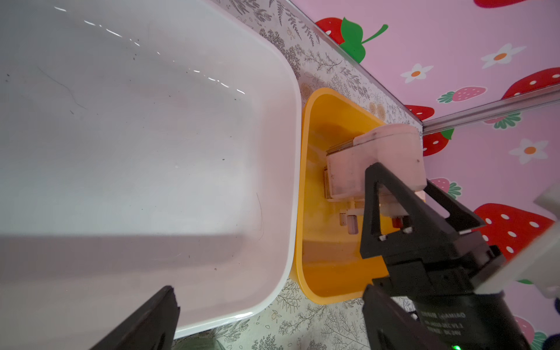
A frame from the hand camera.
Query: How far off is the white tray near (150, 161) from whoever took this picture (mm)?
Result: ~196 mm
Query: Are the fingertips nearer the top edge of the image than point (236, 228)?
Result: no
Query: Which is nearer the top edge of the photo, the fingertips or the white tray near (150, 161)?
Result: the white tray near (150, 161)
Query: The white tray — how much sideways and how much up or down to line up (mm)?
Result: 122 mm left; 16 mm up
